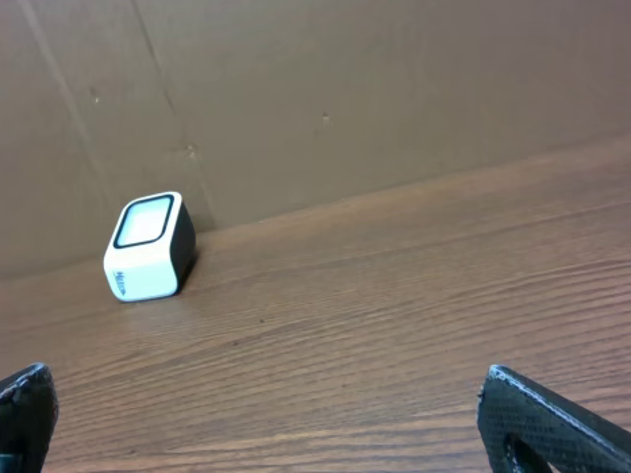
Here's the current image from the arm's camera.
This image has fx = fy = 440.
> Could you tell me how far to the left or right the small white barcode scanner is from the fingers, in centimeters? Answer in a sentence.
Seen from the wrist camera, the small white barcode scanner is offset from the fingertips by 13.5 cm left.
> What is the forward (approach-axis) distance from the jaw tips to the small white barcode scanner, in centimeters? Answer in a sentence.
The approach depth from the fingertips to the small white barcode scanner is about 37.9 cm.
